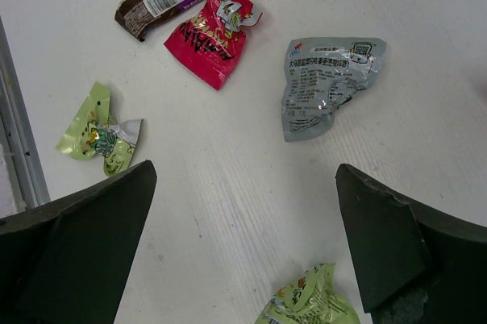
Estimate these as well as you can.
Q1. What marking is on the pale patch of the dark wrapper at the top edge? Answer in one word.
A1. Barcode

Q2. whats the distance gripper tips -> the pink packet at pixel <206, 39>
Use centimetres. Just the number.
A2. 21.0

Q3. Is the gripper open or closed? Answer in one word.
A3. Open

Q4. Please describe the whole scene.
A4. Several small wrapped packets are scattered on a white surface, seen from above. There are two green ones, a pinkish-red one, a grey one and a dark one that is cut off by the top edge. Two dark gripper fingers reach in from the lower left and lower right.

Q5. What is the separation between the fingertips and the silver-grey packet at pixel <326, 87>? Use centimetres. Just the number.
A5. 15.1

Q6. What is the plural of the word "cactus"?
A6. The plural of "cactus" is "cacti" or "cactuses".

